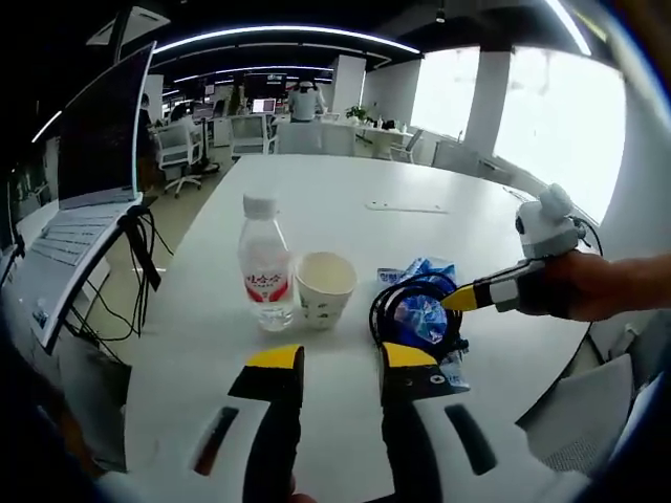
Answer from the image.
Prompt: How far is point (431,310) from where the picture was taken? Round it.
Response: Roughly 29 centimetres.

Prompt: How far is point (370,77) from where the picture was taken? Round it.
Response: Roughly 526 centimetres.

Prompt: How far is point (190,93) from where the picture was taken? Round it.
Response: Roughly 213 centimetres.

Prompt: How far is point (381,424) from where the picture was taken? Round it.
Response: Roughly 18 centimetres.

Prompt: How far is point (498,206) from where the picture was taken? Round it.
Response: Roughly 84 centimetres.

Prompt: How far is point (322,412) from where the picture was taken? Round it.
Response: Roughly 19 centimetres.

